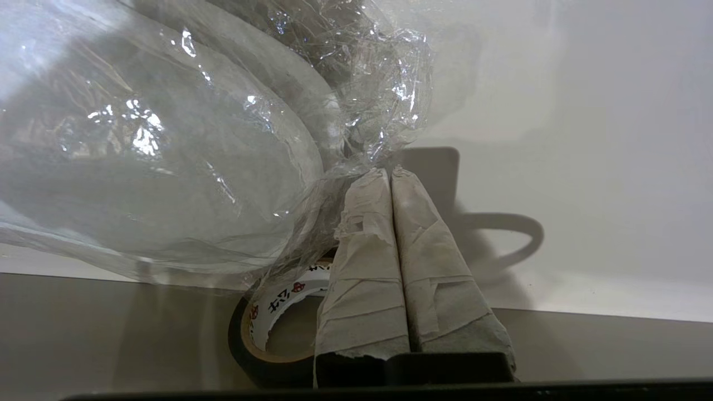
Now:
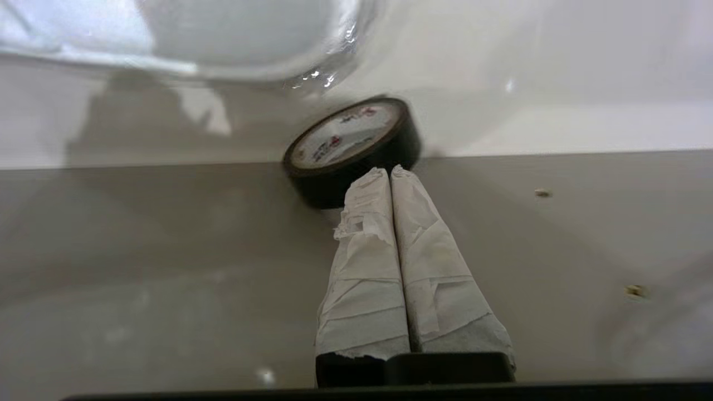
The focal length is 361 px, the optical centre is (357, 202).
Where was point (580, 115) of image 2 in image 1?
[554, 283]
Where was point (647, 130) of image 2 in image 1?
[620, 303]
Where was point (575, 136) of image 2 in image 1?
[547, 300]
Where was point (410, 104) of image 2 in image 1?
hidden
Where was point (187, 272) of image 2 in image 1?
out of view
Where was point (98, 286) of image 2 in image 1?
out of view
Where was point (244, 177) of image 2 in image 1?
[197, 313]
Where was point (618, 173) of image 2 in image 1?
[586, 353]
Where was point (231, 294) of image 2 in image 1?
out of view
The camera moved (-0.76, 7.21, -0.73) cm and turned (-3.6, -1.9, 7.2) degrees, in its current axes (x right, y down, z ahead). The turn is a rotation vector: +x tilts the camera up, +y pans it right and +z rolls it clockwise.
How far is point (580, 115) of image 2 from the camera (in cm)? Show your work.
In image 1: (554, 283)
Lens distortion: small
Corrected for the turn = (554, 283) rotated by (3.6, 1.9, -7.2) degrees = (575, 235)
Shift in y = 235 - 115 = 120 px
Pixels from centre = 235 - 202 = 33 px
Depth = (focal length × move down - pixels from centre × move ahead) / shift = (361 × 7.21 - 33 × (-0.73)) / 120 = (2602.81 - (-24.09)) / 120 = 2626.9 / 120 = 21.9 cm
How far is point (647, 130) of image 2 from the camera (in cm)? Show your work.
In image 1: (620, 303)
Lens distortion: small
Corrected for the turn = (620, 303) rotated by (3.6, 1.9, -7.2) degrees = (645, 247)
Shift in y = 247 - 130 = 117 px
Pixels from centre = 247 - 202 = 45 px
Depth = (focal length × move down - pixels from centre × move ahead) / shift = (361 × 7.21 - 45 × (-0.73)) / 117 = (2602.81 - (-32.85)) / 117 = 2635.66 / 117 = 22.5 cm
